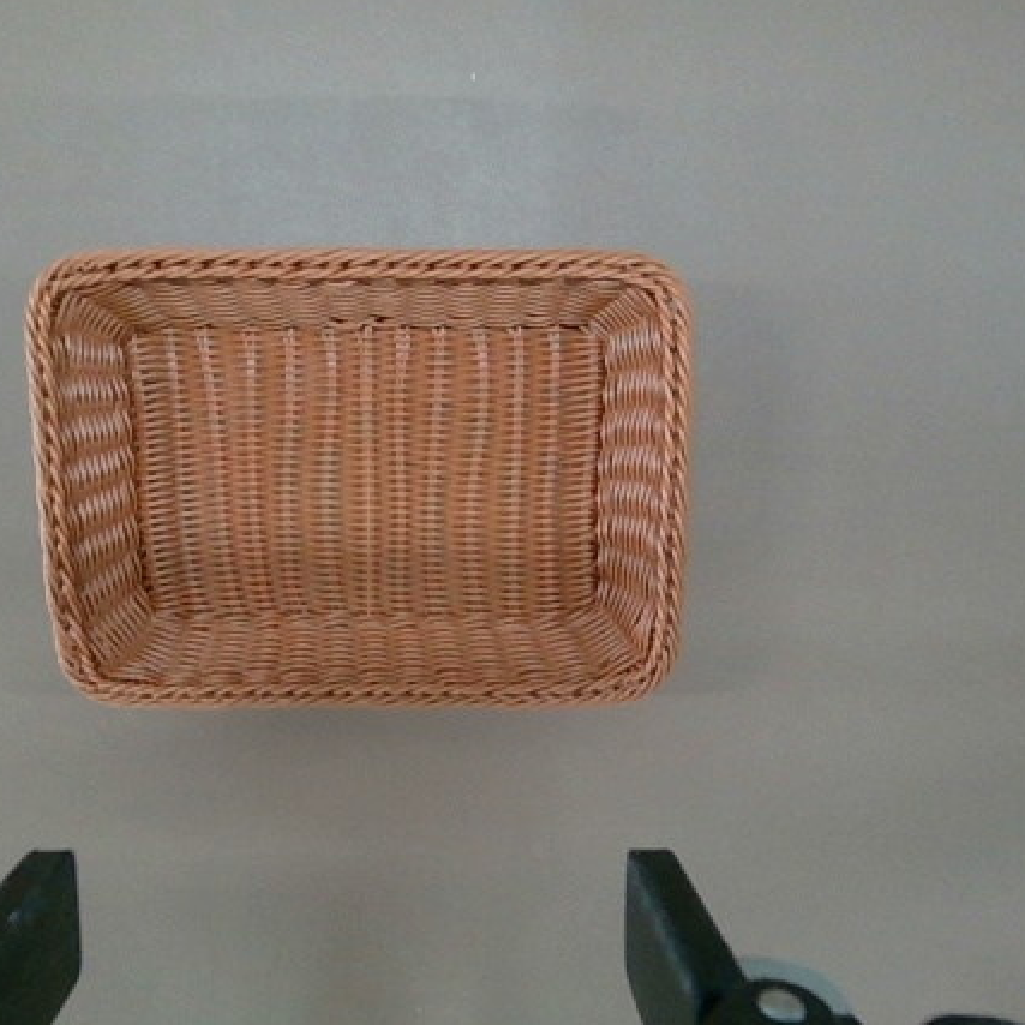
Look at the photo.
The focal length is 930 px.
> What's the brown wicker basket's width?
[A] 0.119 metres [B] 0.239 metres
[B] 0.239 metres
> How far is the brown wicker basket from where the picture was taken?
[A] 0.543 metres [B] 0.154 metres [C] 0.289 metres
[A] 0.543 metres
> Roughly how long would you say the brown wicker basket is?
[A] 0.337 metres [B] 0.190 metres [C] 0.599 metres
[A] 0.337 metres
